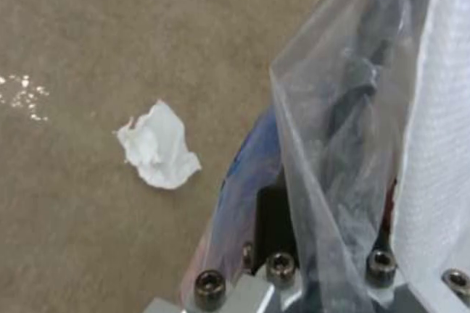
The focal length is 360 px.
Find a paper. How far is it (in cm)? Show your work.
Position in the image: (153, 143)
Edge pixels: (134, 166), (184, 133)
Size in the image = sqrt((184 - 134)^2 + (166 - 133)^2) = 60 px
True size ≈ 7.9 cm
Distance from the camera = focal length * true size / size in the image = 360 * 7.9 / 60 = 47.4 cm
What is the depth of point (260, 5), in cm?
67.1
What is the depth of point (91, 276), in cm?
41.9
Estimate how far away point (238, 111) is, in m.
0.563
